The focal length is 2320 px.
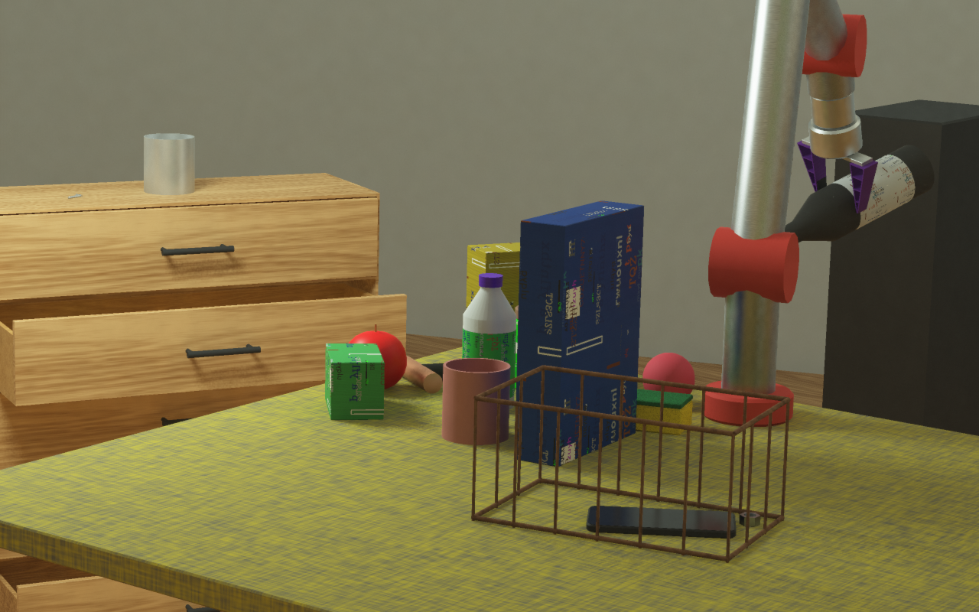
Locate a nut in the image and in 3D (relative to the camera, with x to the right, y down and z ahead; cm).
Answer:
(752, 519), at (27.6, 22.4, 243.3)

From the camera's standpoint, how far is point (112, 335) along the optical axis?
3.821 metres

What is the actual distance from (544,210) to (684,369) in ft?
11.349

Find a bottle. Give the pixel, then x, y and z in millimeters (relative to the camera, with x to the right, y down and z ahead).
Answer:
(886,195), at (574, -160, 3362)

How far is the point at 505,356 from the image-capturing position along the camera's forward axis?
288.9 centimetres

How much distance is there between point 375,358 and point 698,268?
3.477m

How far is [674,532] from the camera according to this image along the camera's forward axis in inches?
94.24

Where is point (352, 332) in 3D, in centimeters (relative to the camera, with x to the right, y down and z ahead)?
(-23.6, 4.6, 401.1)

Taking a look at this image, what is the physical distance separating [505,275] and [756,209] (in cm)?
41.5

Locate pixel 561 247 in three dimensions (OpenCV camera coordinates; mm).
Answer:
(80, -66, 2600)

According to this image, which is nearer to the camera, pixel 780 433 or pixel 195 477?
pixel 195 477

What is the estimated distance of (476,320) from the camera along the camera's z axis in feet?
9.442

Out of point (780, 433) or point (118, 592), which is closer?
point (780, 433)

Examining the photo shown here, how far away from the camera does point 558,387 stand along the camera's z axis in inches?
103.56

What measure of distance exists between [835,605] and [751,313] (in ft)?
2.333

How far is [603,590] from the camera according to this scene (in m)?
2.218

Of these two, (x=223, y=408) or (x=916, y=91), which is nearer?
(x=223, y=408)

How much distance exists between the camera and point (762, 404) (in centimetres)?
284.5

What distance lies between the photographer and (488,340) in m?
2.878
